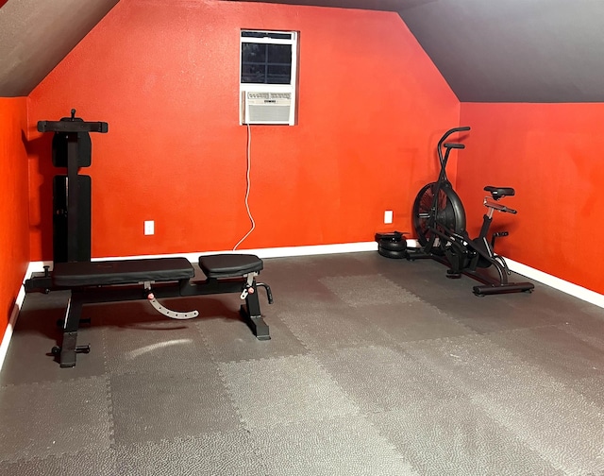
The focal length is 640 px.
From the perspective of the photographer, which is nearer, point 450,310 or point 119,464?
point 119,464

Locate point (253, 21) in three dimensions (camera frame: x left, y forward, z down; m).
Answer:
(0.38, 5.01, -1.68)

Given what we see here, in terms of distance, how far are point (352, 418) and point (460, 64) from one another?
138 inches

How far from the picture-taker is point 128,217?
4.96 metres

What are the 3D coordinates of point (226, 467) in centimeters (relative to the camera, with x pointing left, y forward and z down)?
(28, 236, 84)

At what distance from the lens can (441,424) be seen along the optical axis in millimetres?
2719

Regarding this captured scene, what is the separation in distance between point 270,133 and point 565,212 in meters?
2.33

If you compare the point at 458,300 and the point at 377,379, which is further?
the point at 458,300

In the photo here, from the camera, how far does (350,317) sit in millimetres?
4031

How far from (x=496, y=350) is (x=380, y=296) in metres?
1.09

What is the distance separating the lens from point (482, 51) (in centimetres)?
485

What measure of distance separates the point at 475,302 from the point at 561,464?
6.53ft

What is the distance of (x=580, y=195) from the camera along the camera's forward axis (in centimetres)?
446

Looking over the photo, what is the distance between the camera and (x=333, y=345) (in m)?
3.58

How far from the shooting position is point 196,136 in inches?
198

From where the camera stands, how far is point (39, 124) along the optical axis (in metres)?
3.89

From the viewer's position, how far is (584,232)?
4445mm

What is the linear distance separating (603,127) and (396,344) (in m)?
2.08

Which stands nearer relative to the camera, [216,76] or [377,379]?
[377,379]

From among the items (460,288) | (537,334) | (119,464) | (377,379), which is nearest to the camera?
(119,464)

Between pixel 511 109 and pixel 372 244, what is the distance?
1614 mm

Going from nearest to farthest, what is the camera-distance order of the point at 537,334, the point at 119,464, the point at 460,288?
the point at 119,464
the point at 537,334
the point at 460,288

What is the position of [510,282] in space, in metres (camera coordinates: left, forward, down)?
(-1.53, 4.75, 0.33)
